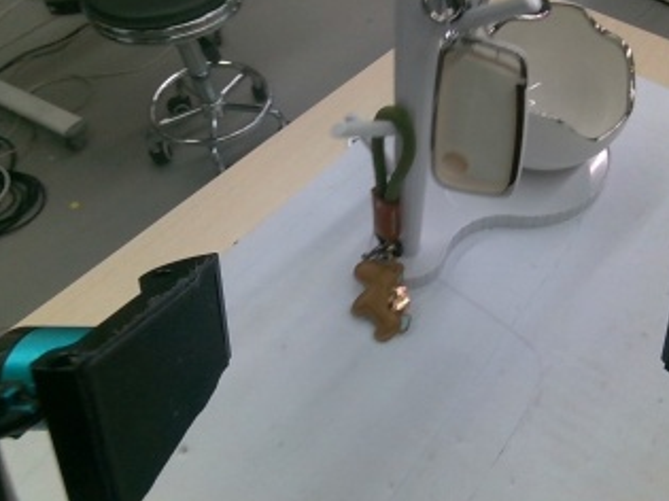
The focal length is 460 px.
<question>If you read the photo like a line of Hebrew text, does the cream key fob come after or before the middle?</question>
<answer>before</answer>
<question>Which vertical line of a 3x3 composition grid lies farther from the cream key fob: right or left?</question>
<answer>left</answer>
